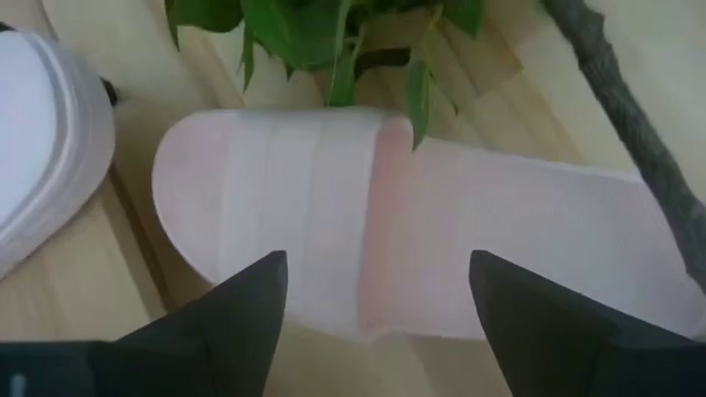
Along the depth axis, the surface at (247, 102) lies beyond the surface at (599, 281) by 0.066m.
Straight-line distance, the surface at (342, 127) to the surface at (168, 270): 0.150m.
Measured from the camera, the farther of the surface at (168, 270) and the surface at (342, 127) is the surface at (168, 270).
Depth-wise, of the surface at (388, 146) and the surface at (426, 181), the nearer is the surface at (388, 146).
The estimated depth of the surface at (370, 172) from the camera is 0.130m.
